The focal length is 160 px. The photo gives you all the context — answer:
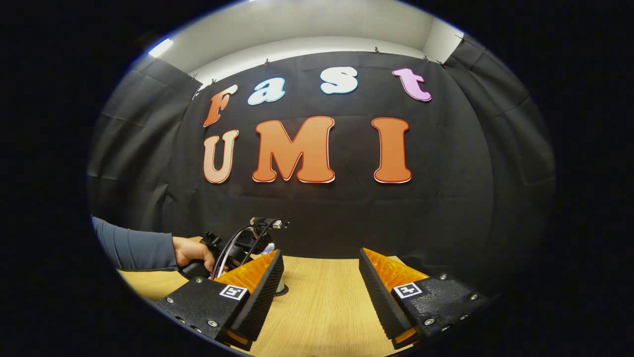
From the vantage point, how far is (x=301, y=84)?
63.6 centimetres

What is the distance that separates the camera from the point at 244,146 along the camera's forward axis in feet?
2.209

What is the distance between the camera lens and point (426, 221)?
0.520 meters

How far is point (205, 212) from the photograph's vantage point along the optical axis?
73.0 centimetres

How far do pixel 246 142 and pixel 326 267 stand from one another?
0.706 m

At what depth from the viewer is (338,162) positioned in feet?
1.910

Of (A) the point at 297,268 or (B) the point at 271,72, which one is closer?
(A) the point at 297,268

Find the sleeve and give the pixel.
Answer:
(133, 245)

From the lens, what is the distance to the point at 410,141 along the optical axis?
0.527m

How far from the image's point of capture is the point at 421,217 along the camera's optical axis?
52.5 centimetres

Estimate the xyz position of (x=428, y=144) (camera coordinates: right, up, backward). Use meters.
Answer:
(0.441, 0.174, -0.510)

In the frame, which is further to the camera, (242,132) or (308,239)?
(242,132)

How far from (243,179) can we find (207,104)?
2.419 ft

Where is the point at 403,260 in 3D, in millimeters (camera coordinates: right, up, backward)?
(374, -385, -542)

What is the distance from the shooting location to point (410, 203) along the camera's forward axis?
0.535 meters

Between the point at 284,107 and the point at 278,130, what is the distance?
13.5 centimetres

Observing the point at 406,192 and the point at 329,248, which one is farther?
the point at 329,248

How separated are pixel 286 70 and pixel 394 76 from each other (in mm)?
582
